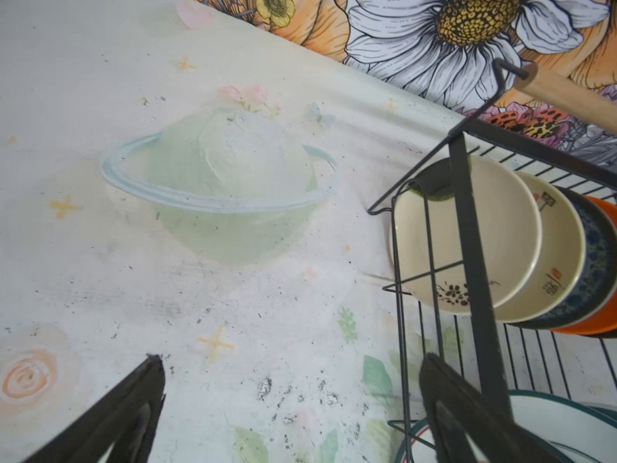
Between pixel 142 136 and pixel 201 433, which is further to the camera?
pixel 142 136

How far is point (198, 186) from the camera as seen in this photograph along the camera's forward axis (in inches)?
11.12

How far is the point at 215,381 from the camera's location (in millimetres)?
232

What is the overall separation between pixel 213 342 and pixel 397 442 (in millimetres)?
209

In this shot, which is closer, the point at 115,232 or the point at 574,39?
the point at 115,232

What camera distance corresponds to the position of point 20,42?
26.1 centimetres

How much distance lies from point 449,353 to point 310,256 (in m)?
0.204

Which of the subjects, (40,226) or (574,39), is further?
(574,39)

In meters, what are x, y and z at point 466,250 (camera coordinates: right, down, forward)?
(0.113, 0.012, 0.195)

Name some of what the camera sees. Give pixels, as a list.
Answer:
- cream plate (509, 240)

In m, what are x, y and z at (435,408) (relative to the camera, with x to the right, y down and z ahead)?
(0.043, 0.056, 0.093)

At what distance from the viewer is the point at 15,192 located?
219 mm

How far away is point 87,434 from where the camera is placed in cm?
5.9

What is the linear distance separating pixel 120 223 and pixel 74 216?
0.127 feet

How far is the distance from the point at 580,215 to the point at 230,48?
44.5cm

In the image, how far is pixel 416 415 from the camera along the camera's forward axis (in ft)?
0.956

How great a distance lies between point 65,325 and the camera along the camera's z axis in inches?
8.09

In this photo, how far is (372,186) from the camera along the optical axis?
0.374m
